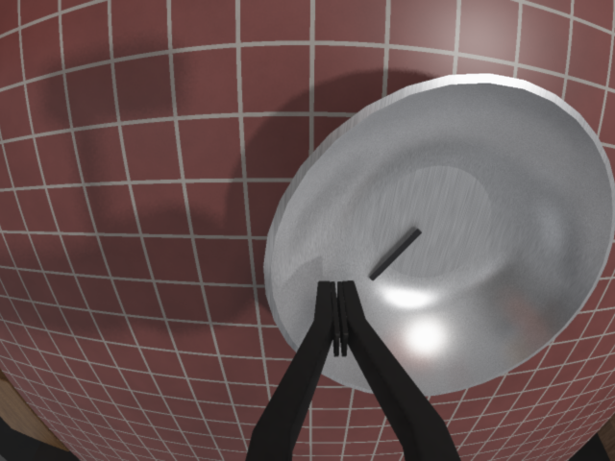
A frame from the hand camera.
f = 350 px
[INFO] the bowl at <477, 214> camera range: 181 mm
[INFO] the point at <35, 264> depth: 217 mm
[INFO] the point at <38, 423> range from camera: 1308 mm
[INFO] camera-nearest of the point at <335, 118> and the point at <193, 227>: The point at <335, 118>
[INFO] the point at <202, 272> depth: 211 mm
[INFO] more distant: the point at <608, 40> or the point at <606, 291>: The point at <606, 291>
